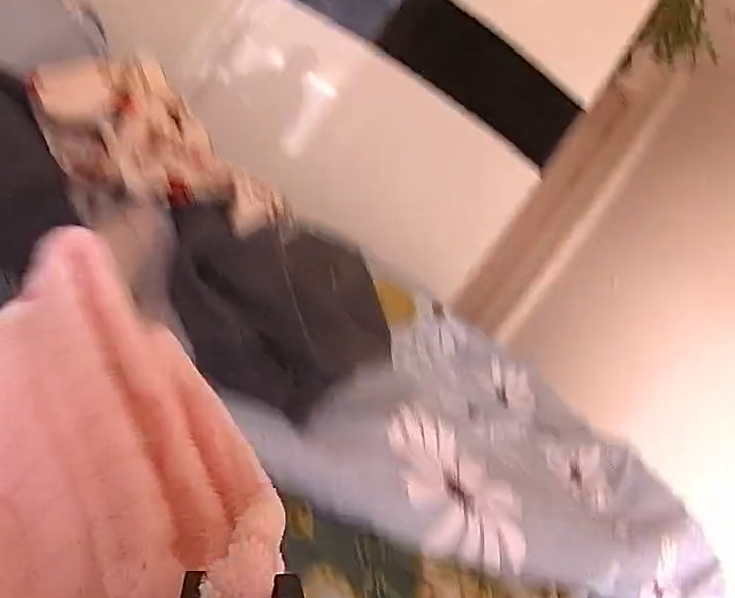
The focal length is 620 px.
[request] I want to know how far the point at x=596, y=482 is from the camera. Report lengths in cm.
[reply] 94.2cm.
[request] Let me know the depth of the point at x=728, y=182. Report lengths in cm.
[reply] 278.2cm.
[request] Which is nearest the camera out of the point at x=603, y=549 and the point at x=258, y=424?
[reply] The point at x=258, y=424.
